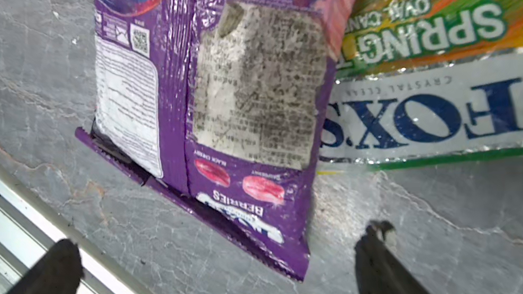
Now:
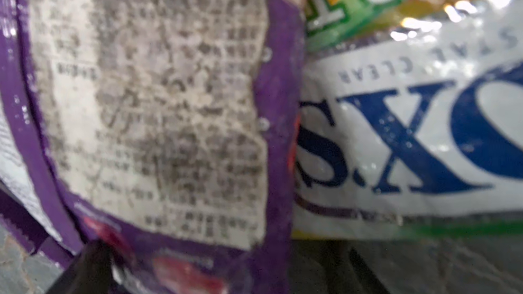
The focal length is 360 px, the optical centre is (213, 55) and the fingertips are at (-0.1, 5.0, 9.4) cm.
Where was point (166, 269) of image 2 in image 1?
[251, 183]
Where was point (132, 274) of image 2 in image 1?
[219, 192]
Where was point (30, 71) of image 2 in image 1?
[192, 77]
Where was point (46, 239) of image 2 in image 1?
[149, 177]
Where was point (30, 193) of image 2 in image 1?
[154, 145]
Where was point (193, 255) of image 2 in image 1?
[270, 173]
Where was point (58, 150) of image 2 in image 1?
[199, 119]
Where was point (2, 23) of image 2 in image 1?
[180, 51]
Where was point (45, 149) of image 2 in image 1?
[186, 118]
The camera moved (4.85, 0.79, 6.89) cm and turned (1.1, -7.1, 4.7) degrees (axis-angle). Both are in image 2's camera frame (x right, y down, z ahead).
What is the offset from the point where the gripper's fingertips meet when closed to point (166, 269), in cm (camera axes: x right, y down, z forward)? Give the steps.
Match in image 1: (251, 183)
Lens distortion: small
Without the rotation = (251, 183) rotated by (-1.1, 7.1, -4.7) degrees = (308, 188)
Parallax in x = 308 - 166 = 142 px
Pixels from centre = 308 - 213 = 95 px
Depth = (focal length * move right - pixels from centre * move ahead) / parallax = (360 * 4.85 - 95 * 6.89) / 142 = (1746 - 654.55) / 142 = 1091.45 / 142 = 7.7 cm
Right of the camera ≈ -1.0 cm
Down from the camera ≈ 4.3 cm
From the fingertips = (right, down, depth) - fingertips = (-1.0, 4.3, 7.7) - (-0.1, 5.0, 9.4) = (-0.9, -0.7, -1.7) cm
Between the fingers? maybe
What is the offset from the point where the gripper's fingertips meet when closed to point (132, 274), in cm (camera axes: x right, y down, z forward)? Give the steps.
Match in image 1: (219, 192)
Lens distortion: small
Without the rotation = (219, 192) rotated by (-1.1, 7.1, -4.7) degrees = (276, 199)
Parallax in x = 276 - 132 = 144 px
Pixels from centre = 276 - 213 = 63 px
Depth = (focal length * move right - pixels from centre * move ahead) / parallax = (360 * 4.85 - 63 * 6.89) / 144 = (1746 - 434.07) / 144 = 1311.93 / 144 = 9.1 cm
Right of the camera ≈ -2.1 cm
Down from the camera ≈ 5.3 cm
From the fingertips = (right, down, depth) - fingertips = (-2.1, 5.3, 9.1) - (-0.1, 5.0, 9.4) = (-2.0, 0.3, -0.3) cm
Between the fingers? yes
